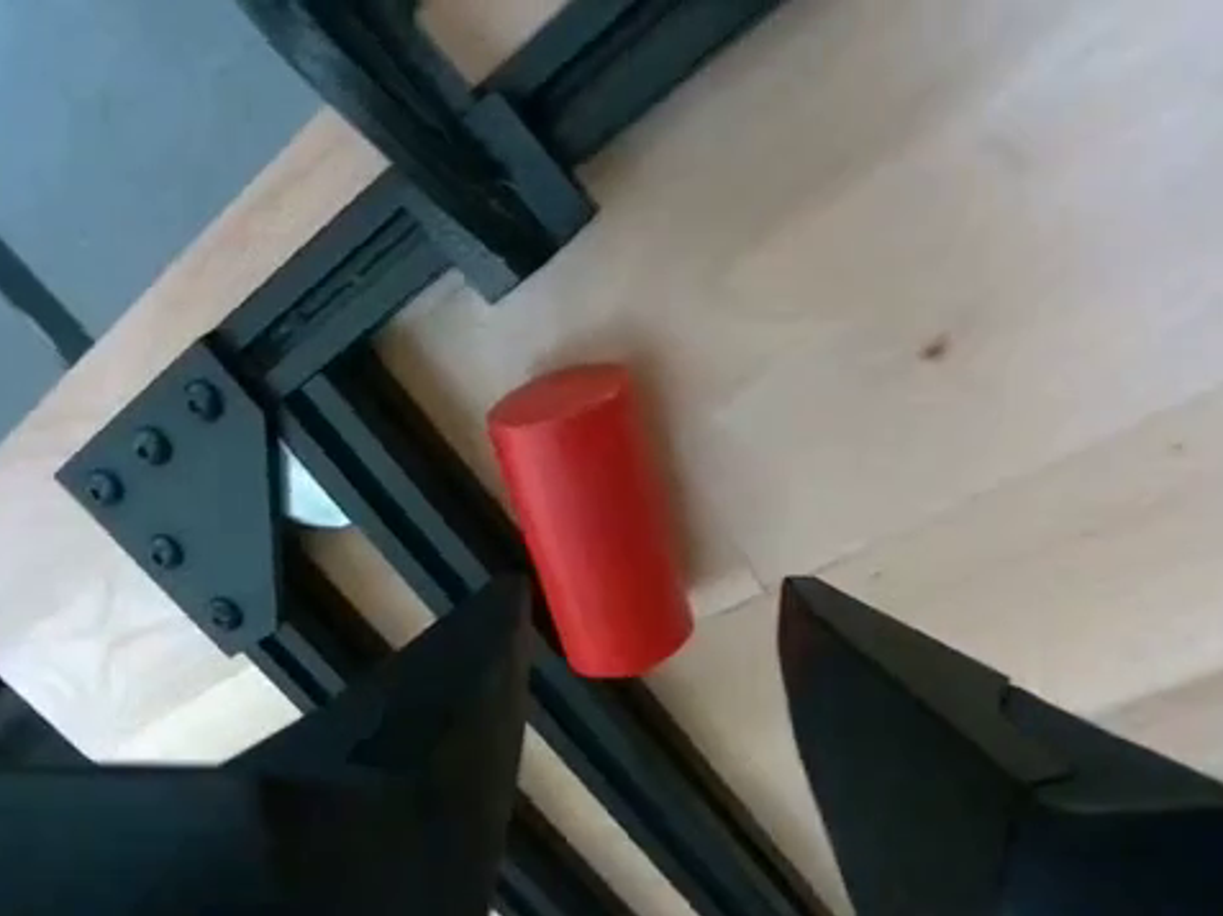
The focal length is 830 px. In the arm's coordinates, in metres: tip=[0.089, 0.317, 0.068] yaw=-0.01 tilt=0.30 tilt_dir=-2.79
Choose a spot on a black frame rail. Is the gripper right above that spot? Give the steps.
Black frame rail: pixel (475, 206)
Where the gripper would land: (700, 412)
Offset right in the picture ≈ -0.035 m
Offset up in the picture ≈ 0.045 m
Picture right, in the arm's axes = (cos(yaw), sin(yaw)) = (cos(-0.01), sin(-0.01)) = (1.000, -0.010)
Picture up, in the arm's axes = (-sin(yaw), cos(yaw)) = (0.010, 1.000)
Move = offset right × picture right + offset up × picture up = -0.035 × (1.000, -0.010) + 0.045 × (0.010, 1.000) = (-0.035, 0.045) m
Goal = tip + move = (0.089, 0.317) + (-0.035, 0.045) = (0.054, 0.362) m
Distance to move = √((-0.035)² + 0.045²) = 0.057 m
Lined up (within 0.02 m)? 0.057 ≥ 0.02, so no
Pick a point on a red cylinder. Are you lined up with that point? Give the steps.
Red cylinder: pixel (565, 427)
Where the gripper would land: (700, 412)
Offset right in the picture ≈ -0.022 m
Offset up in the picture ≈ 0.005 m
Picture right, in the arm's axes = (cos(yaw), sin(yaw)) = (cos(-0.01), sin(-0.01)) = (1.000, -0.010)
Picture up, in the arm's axes = (-sin(yaw), cos(yaw)) = (0.010, 1.000)
Move = offset right × picture right + offset up × picture up = -0.022 × (1.000, -0.010) + 0.005 × (0.010, 1.000) = (-0.022, 0.005) m
Goal = tip + move = (0.089, 0.317) + (-0.022, 0.005) = (0.067, 0.322) m
Distance to move = √((-0.022)² + 0.005²) = 0.023 m
Lined up (within 0.02 m)? 0.023 ≥ 0.02, so no
